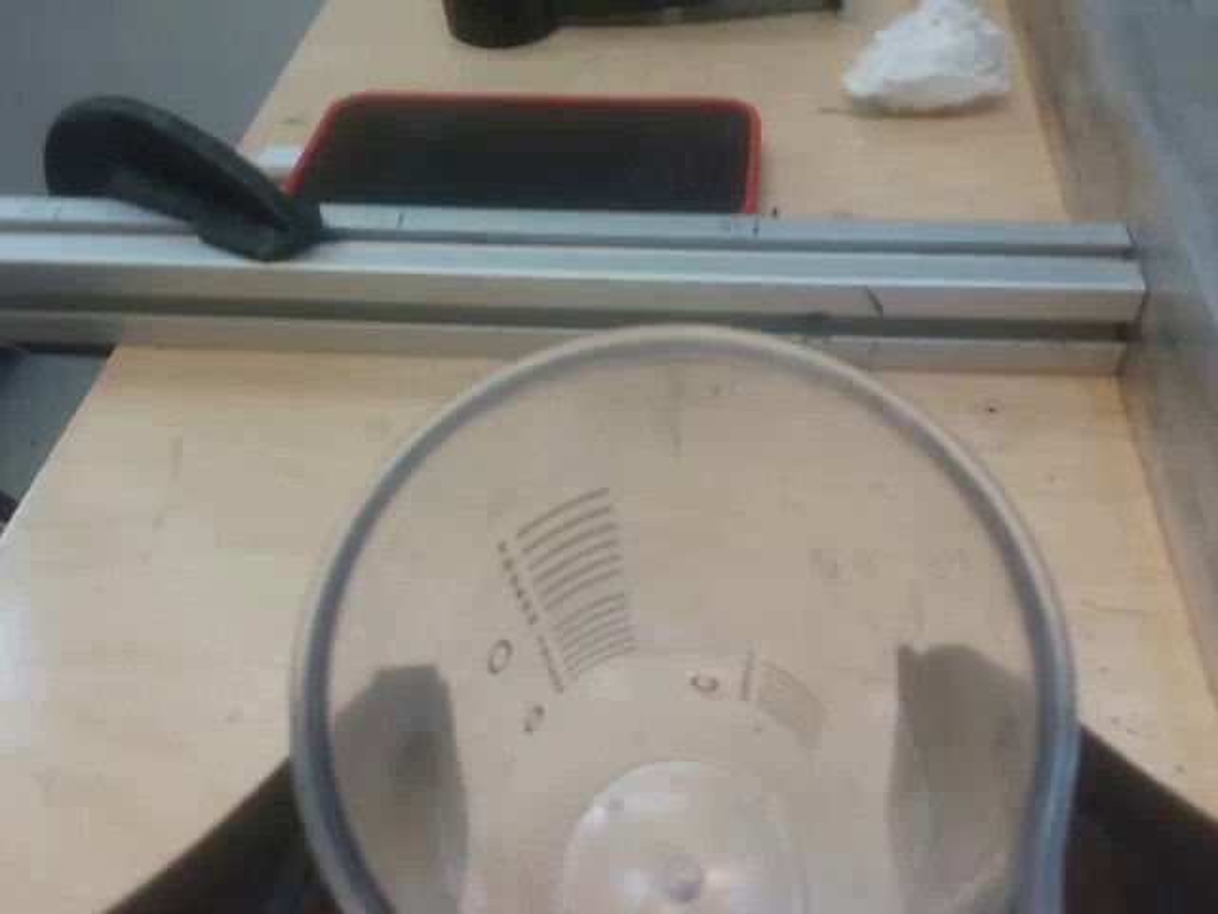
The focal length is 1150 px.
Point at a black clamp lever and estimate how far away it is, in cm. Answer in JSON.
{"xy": [172, 172], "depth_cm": 31.5}
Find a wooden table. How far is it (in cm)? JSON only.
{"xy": [172, 572], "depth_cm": 28.3}
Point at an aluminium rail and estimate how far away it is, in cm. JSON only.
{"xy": [667, 286], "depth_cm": 31.1}
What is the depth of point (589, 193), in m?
0.365
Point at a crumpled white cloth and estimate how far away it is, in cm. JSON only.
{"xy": [931, 56], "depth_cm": 40.5}
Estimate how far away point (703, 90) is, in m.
0.435
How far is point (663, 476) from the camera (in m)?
0.097
